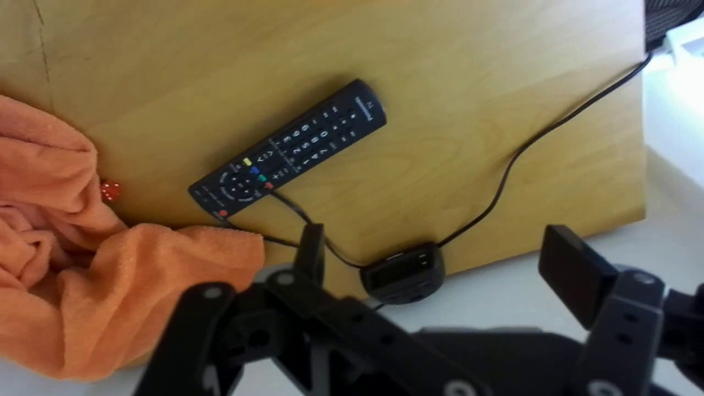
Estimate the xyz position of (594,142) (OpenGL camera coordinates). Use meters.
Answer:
(0.245, 0.059, -0.414)

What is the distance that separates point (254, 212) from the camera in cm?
45.9

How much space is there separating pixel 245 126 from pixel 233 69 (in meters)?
0.056

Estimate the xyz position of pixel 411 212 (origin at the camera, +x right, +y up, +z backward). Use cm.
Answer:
(6.5, -1.4, -46.1)

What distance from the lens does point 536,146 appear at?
415 millimetres

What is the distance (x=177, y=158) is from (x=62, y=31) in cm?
14.2

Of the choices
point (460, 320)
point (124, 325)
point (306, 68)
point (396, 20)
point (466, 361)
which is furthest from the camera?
point (460, 320)

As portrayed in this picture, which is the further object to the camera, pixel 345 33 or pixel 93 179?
pixel 93 179

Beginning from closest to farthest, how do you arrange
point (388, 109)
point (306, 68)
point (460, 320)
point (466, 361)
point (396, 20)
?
point (466, 361), point (396, 20), point (306, 68), point (388, 109), point (460, 320)

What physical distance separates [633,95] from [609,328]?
1.264ft

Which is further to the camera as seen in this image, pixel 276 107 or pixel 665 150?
pixel 665 150

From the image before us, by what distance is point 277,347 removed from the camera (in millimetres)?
116

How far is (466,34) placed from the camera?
34.8 centimetres

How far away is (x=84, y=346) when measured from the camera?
0.400m

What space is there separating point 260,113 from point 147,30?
0.378 ft

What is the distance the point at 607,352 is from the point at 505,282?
0.446 meters

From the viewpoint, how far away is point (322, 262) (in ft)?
0.473

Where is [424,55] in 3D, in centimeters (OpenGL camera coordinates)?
(6.2, 12.8, -35.8)

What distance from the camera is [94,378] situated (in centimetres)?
42.7

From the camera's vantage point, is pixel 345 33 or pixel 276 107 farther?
pixel 276 107

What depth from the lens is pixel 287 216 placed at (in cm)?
46.3

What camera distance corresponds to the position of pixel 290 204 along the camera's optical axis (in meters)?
0.448

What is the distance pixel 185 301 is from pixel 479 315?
441mm
